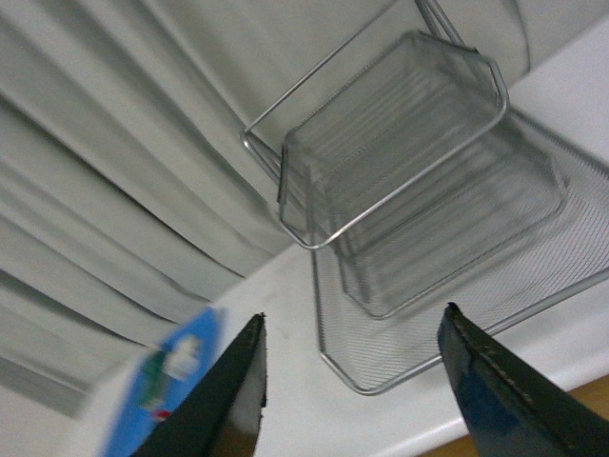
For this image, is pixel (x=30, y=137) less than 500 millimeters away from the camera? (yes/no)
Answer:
no
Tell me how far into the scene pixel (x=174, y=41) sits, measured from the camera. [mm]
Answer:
551 millimeters
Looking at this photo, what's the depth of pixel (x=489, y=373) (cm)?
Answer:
7.6 centimeters
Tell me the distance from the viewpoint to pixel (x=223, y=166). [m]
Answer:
0.677 meters
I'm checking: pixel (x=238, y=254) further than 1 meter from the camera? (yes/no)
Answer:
no
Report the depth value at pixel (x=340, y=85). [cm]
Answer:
61.1 centimeters
